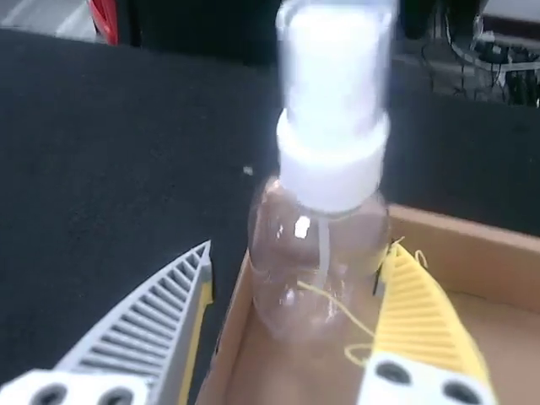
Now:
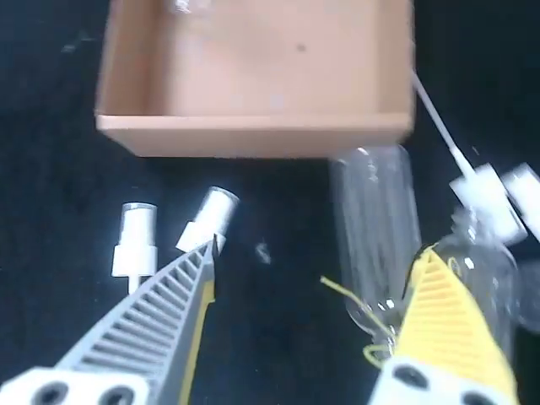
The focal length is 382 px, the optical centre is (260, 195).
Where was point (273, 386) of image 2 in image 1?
out of view
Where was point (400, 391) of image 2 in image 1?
on the gripper
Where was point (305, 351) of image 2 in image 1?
out of view
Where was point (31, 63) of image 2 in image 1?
[30, 298]
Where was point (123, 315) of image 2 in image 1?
on the gripper
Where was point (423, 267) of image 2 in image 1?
on the gripper
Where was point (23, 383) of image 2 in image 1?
on the gripper
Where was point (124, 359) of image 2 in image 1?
on the gripper
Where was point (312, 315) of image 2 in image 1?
out of view
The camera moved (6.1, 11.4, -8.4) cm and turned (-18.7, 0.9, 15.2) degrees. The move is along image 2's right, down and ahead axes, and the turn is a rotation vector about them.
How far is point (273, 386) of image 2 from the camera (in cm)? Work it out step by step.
Same point in image 1: out of view, so can't triangulate
Depth ≈ 21.7 cm
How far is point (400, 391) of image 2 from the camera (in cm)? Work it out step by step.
Same point in image 1: it moves with the camera, so can't triangulate
Depth ≈ 7.2 cm
